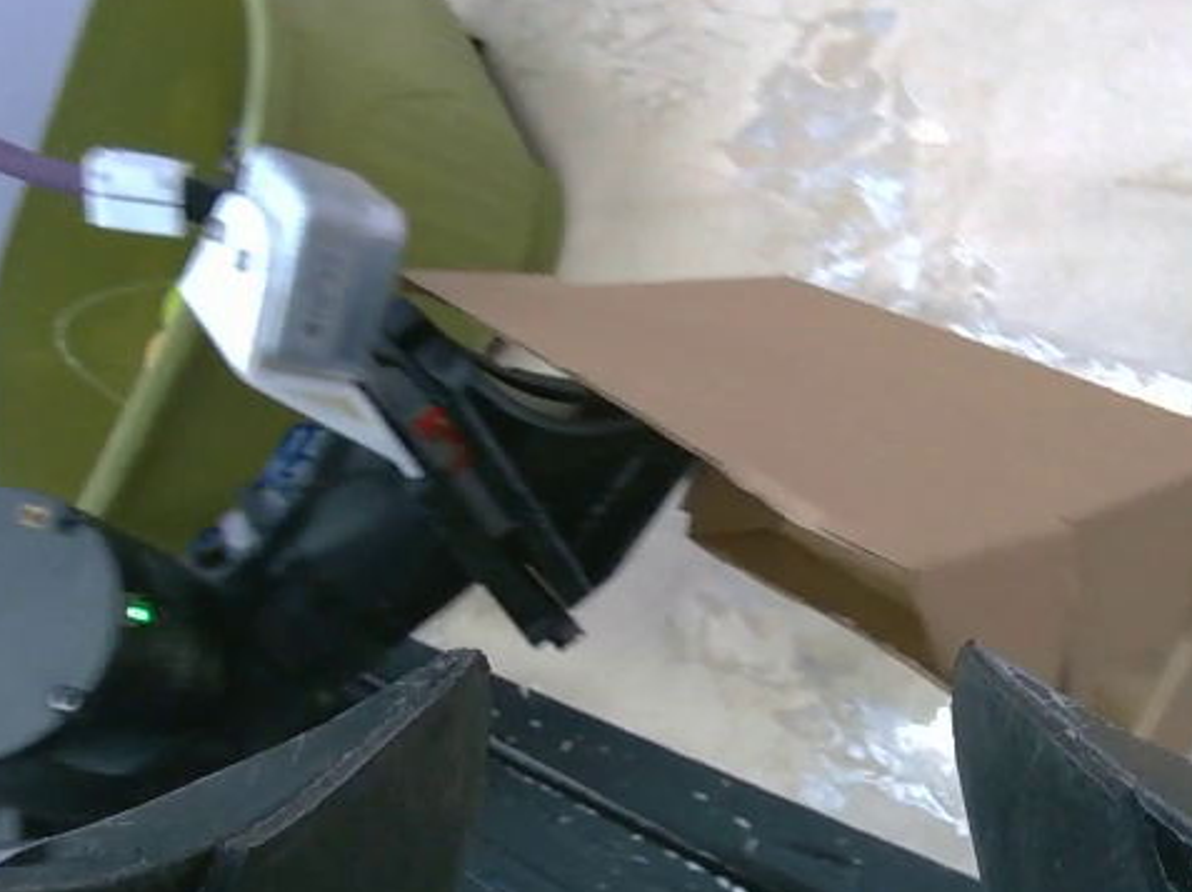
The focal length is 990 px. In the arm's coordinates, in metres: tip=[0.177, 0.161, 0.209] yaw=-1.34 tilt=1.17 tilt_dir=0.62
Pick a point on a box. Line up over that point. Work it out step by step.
Box: pixel (1135, 545)
Where the gripper would land: (1164, 671)
Offset right in the picture ~ 0.024 m (measured parallel to the ground, though from here the point appears left of the landing spot)
Offset up in the picture ~ 0.027 m
Picture right, in the arm's axes = (cos(yaw), sin(yaw)) = (cos(-1.34), sin(-1.34)) = (0.229, -0.973)
Picture up, in the arm's axes = (-sin(yaw), cos(yaw)) = (0.973, 0.229)
Move = offset right * picture right + offset up * picture up = 0.024 * (0.229, -0.973) + 0.027 * (0.973, 0.229) = (0.032, -0.017) m
Target = tip + move = (0.177, 0.161) + (0.032, -0.017) = (0.209, 0.144) m
Distance to move = sqrt(0.032**2 + (-0.017)**2) = 0.036 m
Lined up before moving (within 0.02 m)? 0.036 >= 0.02, so no
